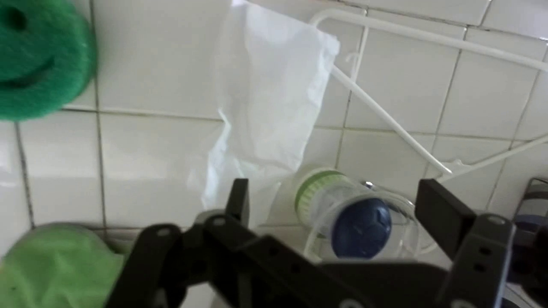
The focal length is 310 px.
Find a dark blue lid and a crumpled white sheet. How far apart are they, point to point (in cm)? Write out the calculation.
Dark blue lid: at (361, 229), depth ~ 23.8 cm
Crumpled white sheet: at (278, 94), depth ~ 26.2 cm
Offset across the image ~ 12.3 cm
Depth offset = 26.2 - 23.8 = 2.4 cm
Distance = sqrt(offset across the image**2 + depth offset**2) = sqrt(12.3**2 + 2.4**2) = 12.5 cm
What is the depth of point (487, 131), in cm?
36.0
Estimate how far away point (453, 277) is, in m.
0.08
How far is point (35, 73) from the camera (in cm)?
21.0
